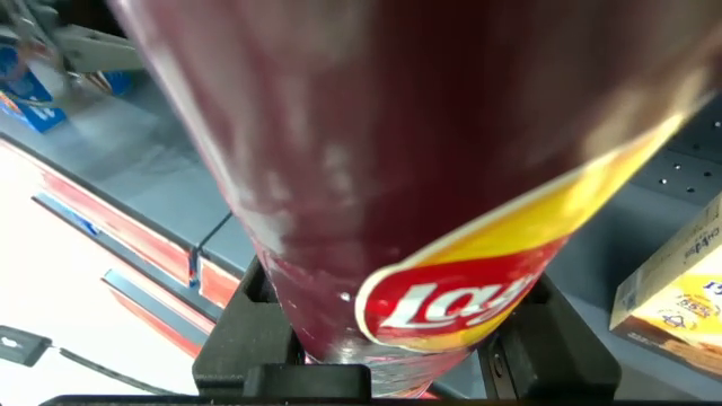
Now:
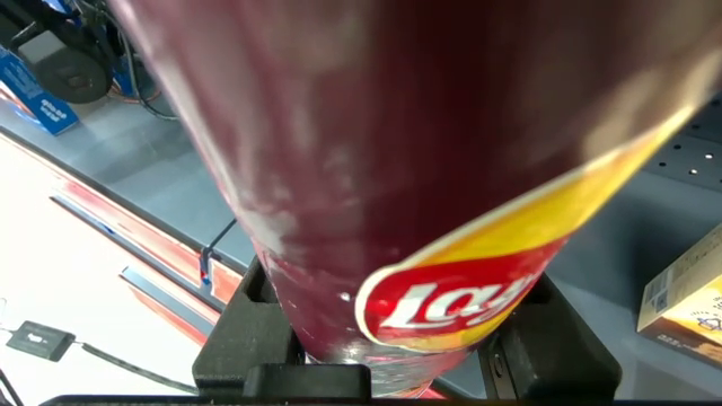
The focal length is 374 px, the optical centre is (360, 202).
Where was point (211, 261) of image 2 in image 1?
[200, 260]
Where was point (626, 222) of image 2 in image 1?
[601, 228]
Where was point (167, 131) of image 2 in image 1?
[158, 131]
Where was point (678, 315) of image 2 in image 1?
[646, 313]
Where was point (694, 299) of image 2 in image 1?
[660, 297]
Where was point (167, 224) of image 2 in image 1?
[156, 223]
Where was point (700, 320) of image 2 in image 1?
[665, 318]
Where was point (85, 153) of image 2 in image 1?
[73, 152]
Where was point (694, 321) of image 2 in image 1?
[660, 319]
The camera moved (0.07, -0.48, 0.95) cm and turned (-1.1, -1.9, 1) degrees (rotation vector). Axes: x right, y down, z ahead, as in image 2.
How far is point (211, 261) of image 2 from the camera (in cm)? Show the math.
Match in image 1: (200, 260)
Lens distortion: small
Without the rotation = (200, 260) rotated by (1.1, 1.9, -1) degrees = (216, 255)
Parallax in y = 255 - 261 = -6 px, too small to triangulate
Estimated depth ≈ 34.5 cm
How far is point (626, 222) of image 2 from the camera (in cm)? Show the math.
Match in image 1: (601, 228)
Lens distortion: small
Without the rotation = (601, 228) rotated by (1.1, 1.9, -1) degrees = (619, 217)
Parallax in x = 619 - 626 = -7 px, too small to triangulate
Estimated depth ≈ 32.3 cm
